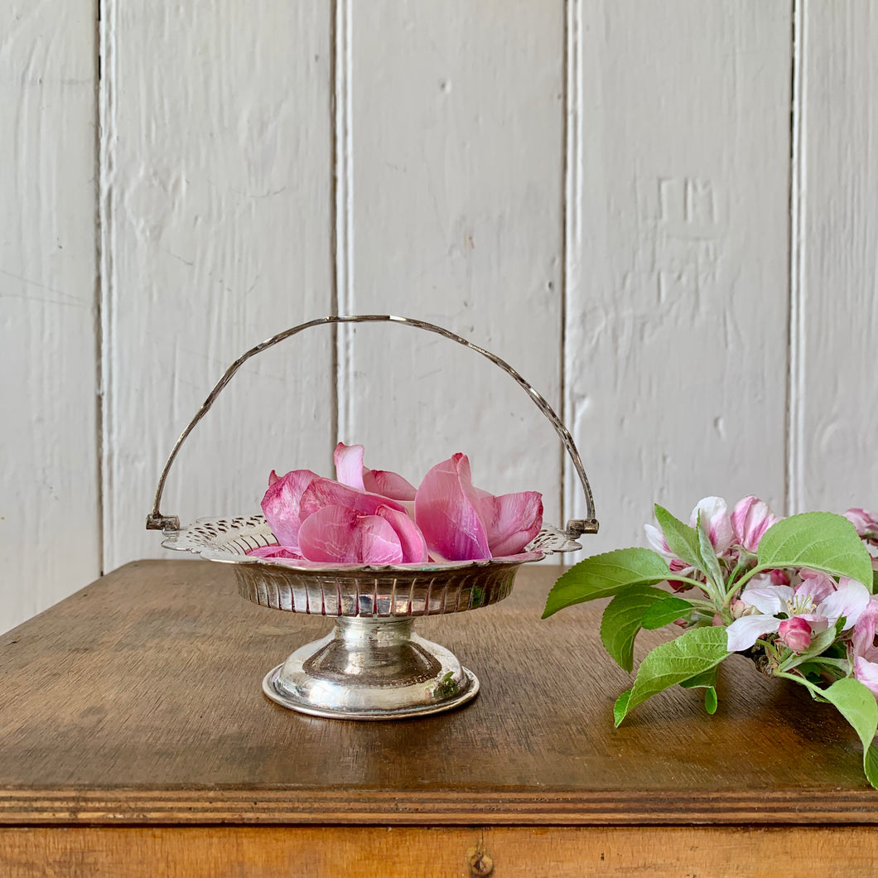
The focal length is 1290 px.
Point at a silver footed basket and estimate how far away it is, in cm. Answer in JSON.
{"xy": [364, 591], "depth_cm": 38.4}
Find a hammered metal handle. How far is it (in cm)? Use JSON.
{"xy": [269, 342], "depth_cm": 45.5}
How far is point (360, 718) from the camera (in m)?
0.393
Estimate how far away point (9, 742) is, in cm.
37.0
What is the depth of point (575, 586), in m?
0.417
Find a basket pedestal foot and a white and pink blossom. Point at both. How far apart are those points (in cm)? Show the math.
Basket pedestal foot: at (371, 674), depth ≈ 40.7 cm
White and pink blossom: at (799, 605), depth ≈ 37.9 cm
Difference across the image ≈ 13.0 cm
Depth difference = 40.7 − 37.9 = 2.8 cm
Straight-line distance = √(difference across the image² + depth difference²) = √(13.0² + 2.8²) = 13.3 cm
